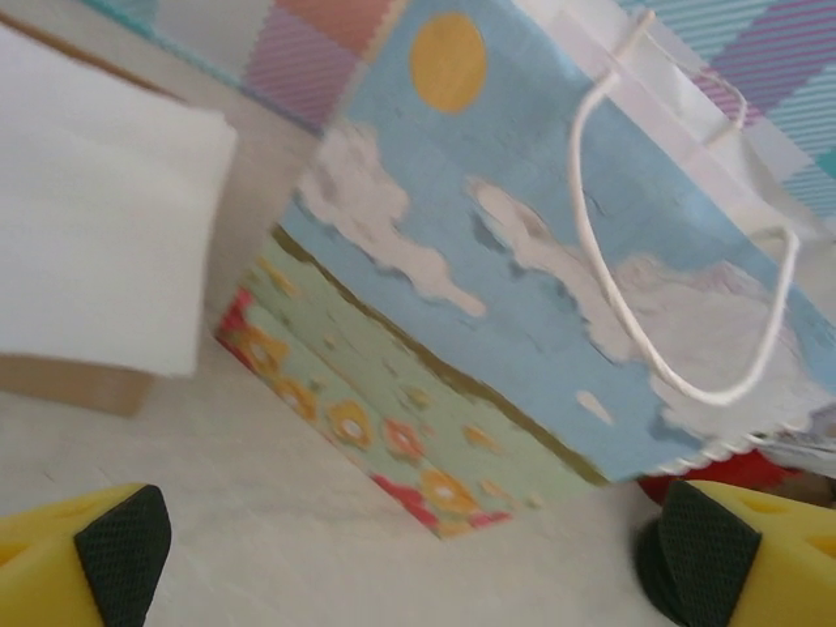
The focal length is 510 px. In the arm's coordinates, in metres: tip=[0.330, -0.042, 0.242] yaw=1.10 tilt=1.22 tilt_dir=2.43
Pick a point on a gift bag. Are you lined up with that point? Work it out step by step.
Gift bag: pixel (523, 301)
Where the gripper would land if it went straight down: below the picture
Offset right in the picture ≈ 0.072 m
Offset up in the picture ≈ 0.105 m
Picture right, in the arm's axes = (cos(yaw), sin(yaw)) = (cos(1.10), sin(1.10)) = (0.454, 0.891)
Picture up, in the arm's axes = (-sin(yaw), cos(yaw)) = (-0.891, 0.454)
Move = offset right * picture right + offset up * picture up = 0.072 * (0.454, 0.891) + 0.105 * (-0.891, 0.454) = (-0.061, 0.112) m
Goal = tip + move = (0.330, -0.042) + (-0.061, 0.112) = (0.269, 0.070) m
Distance to move = sqrt((-0.061)^2 + 0.112^2) = 0.128 m
Lined up (within 0.02 m)? 0.128 >= 0.02, so no
